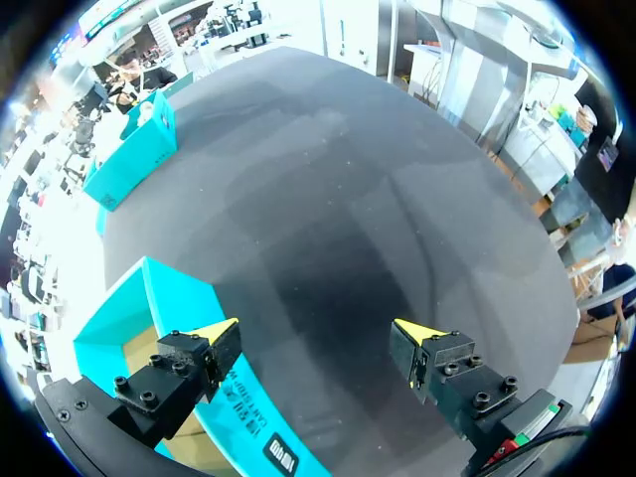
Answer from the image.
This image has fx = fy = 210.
Prompt: I'd like to know which is nearer the camera: the point at [270, 297] or the point at [235, 199].
Response: The point at [270, 297].

Prompt: What is the depth value of the point at [495, 218]?
Response: 293 millimetres.

Prompt: For this photo, is the point at [374, 80] or the point at [266, 330] closer to the camera?
Response: The point at [266, 330].

Prompt: Guess how far the point at [350, 241] is from the lens.
Response: 304 millimetres.

Prompt: At what distance from the camera does the point at [457, 313] appear?
Response: 247 millimetres.

